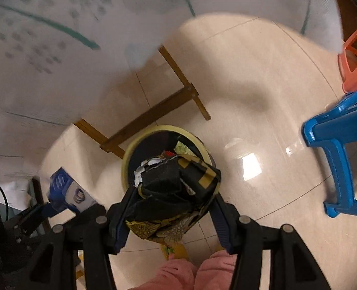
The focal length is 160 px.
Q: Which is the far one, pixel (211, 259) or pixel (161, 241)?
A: Pixel (211, 259)
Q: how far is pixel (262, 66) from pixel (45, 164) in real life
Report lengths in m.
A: 1.846 m
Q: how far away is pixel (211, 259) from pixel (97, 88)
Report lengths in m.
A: 0.565 m
